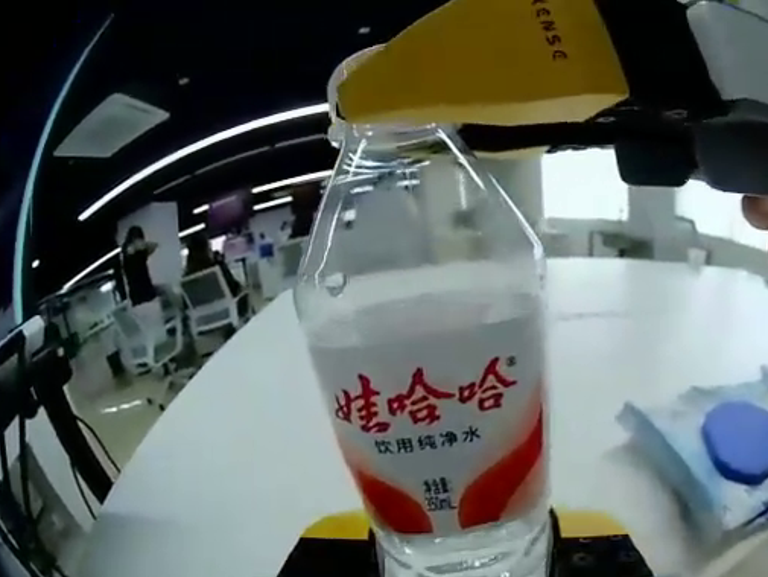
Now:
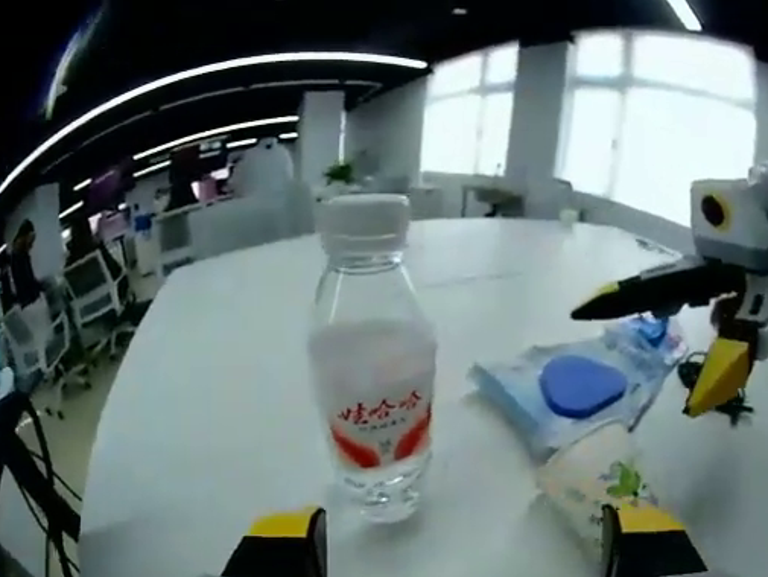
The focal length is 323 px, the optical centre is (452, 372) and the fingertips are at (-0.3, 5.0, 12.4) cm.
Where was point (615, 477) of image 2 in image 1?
out of view
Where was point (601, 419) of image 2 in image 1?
out of view
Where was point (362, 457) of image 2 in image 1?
[394, 512]
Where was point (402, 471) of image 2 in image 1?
[487, 547]
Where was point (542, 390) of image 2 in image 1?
[706, 445]
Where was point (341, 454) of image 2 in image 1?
[365, 502]
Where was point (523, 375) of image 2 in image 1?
[684, 423]
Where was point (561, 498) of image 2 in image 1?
out of view
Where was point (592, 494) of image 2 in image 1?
out of view
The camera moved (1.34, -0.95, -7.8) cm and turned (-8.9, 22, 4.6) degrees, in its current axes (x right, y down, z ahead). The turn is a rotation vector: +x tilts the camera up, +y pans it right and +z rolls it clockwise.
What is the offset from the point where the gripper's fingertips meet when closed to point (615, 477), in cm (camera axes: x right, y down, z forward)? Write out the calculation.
In image 1: out of view, so can't triangulate
Depth by eye ≈ 15.1 cm
Right of the camera ≈ 8.7 cm
Down from the camera ≈ 5.6 cm
Offset = (right, down, depth) - fingertips = (8.7, 5.6, 15.1) - (-0.3, 5.0, 12.4) = (9.0, 0.6, 2.7) cm
Between the fingers? no
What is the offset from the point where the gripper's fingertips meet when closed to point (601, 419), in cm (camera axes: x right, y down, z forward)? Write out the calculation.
In image 1: out of view, so can't triangulate
Depth by eye ≈ 26.6 cm
Right of the camera ≈ 13.4 cm
Down from the camera ≈ 4.2 cm
Offset = (right, down, depth) - fingertips = (13.4, 4.2, 26.6) - (-0.3, 5.0, 12.4) = (13.7, -0.8, 14.2) cm
Between the fingers? no
